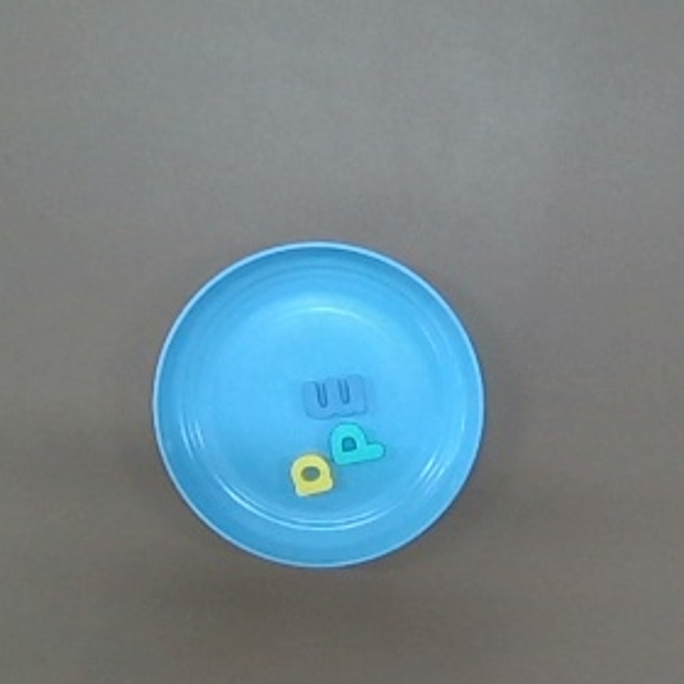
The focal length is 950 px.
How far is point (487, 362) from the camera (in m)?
0.592
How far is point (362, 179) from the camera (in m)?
0.575
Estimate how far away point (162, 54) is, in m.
0.562
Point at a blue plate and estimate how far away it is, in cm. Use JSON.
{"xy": [321, 406], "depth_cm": 58.9}
